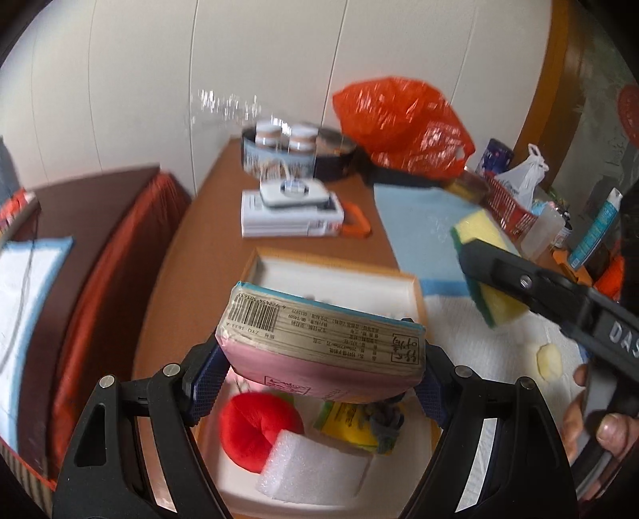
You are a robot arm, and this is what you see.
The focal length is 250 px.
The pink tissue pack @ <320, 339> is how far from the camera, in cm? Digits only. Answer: 8
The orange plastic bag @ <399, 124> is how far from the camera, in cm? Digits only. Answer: 42
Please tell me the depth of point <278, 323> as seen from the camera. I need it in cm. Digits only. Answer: 8
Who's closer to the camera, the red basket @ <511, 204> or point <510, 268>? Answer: point <510, 268>
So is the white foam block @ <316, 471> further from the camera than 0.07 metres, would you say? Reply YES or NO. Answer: YES
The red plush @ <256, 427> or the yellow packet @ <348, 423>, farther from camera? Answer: yellow packet
